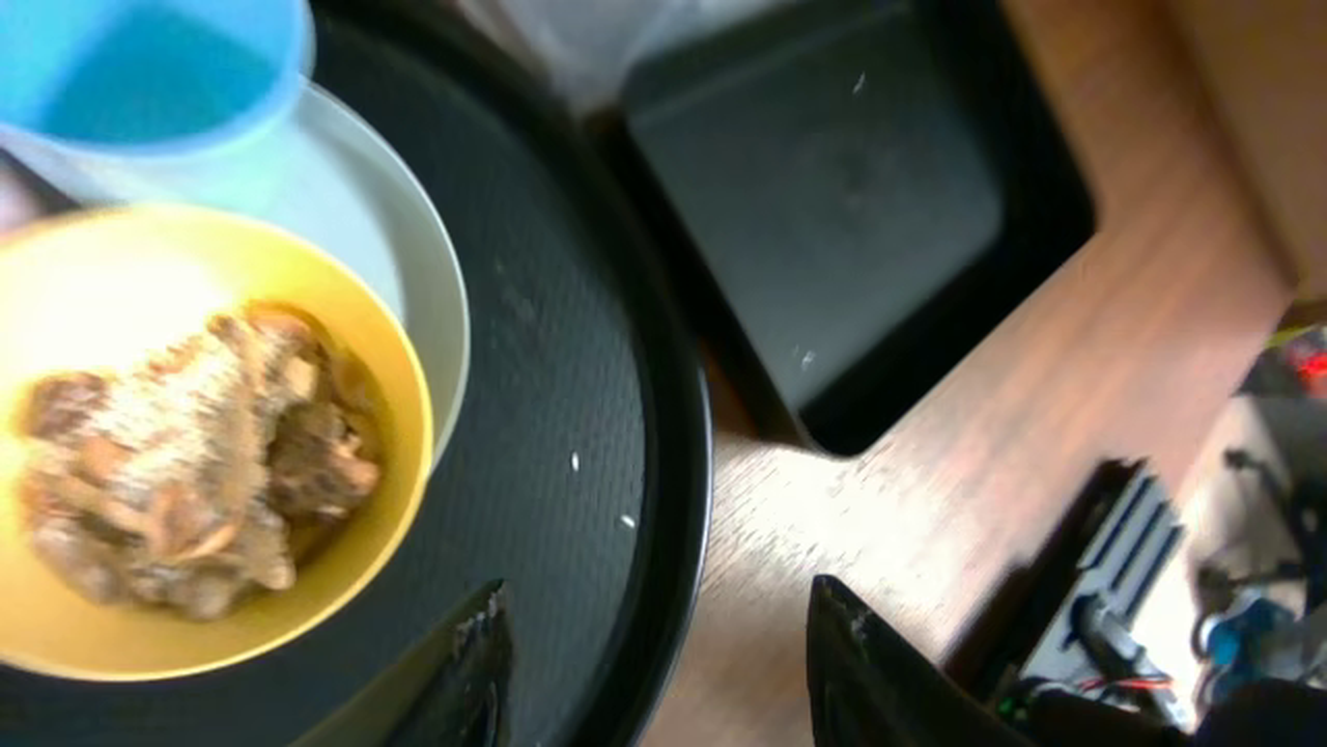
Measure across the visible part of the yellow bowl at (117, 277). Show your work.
Actual size ≈ 12.1 cm
Edges: (216, 212), (216, 667)
Size in the image = 667 - 212 = 455 px
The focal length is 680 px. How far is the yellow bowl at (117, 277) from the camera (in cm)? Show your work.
Distance = focal length × actual size / size in the image = 680 × 12.1 / 455 = 18.1 cm
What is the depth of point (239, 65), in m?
0.165
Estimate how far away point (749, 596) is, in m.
0.302
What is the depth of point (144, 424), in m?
0.195
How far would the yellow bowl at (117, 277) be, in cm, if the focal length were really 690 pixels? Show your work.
Distance = focal length × actual size / size in the image = 690 × 12.1 / 455 = 18.3 cm
